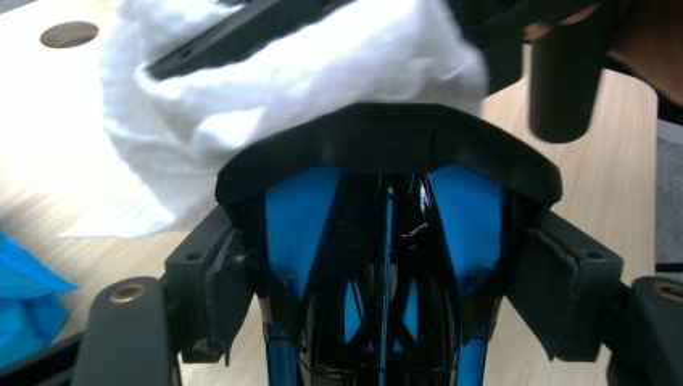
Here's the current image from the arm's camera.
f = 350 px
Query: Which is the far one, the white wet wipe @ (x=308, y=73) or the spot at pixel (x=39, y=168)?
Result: Farther: the spot at pixel (x=39, y=168)
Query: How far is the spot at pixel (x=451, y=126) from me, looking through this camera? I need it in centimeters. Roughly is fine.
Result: The depth is 6 cm.
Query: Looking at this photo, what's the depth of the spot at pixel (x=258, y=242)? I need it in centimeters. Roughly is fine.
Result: Roughly 8 cm from the viewpoint.
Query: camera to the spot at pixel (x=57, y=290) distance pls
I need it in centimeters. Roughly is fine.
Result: About 16 cm.
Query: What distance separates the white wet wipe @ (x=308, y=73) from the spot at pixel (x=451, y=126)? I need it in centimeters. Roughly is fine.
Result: About 3 cm.
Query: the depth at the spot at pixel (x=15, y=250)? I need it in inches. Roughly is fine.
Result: 7 in from the camera.
